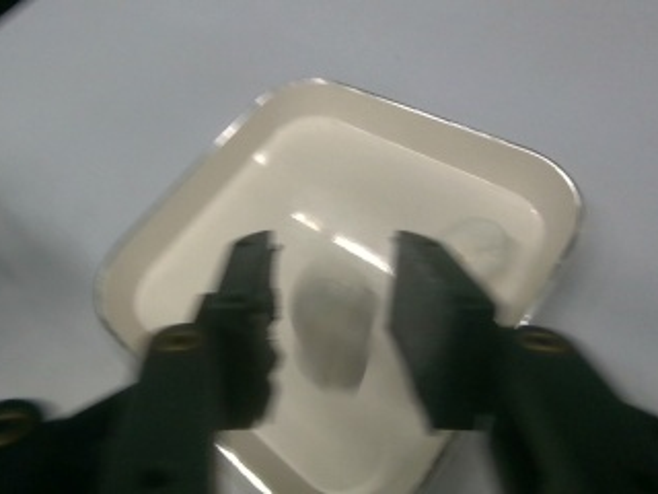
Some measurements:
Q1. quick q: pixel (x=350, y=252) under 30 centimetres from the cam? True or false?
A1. True.

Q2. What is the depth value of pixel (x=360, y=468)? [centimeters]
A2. 14.5

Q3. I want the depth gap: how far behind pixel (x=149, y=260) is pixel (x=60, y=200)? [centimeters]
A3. 4.0

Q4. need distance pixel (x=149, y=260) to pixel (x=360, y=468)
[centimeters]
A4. 12.5

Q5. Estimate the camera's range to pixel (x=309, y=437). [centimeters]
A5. 15.2

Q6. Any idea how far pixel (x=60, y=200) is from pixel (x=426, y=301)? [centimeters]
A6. 22.8

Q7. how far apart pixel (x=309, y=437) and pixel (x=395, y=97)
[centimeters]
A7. 16.3

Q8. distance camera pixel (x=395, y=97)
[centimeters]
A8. 22.7

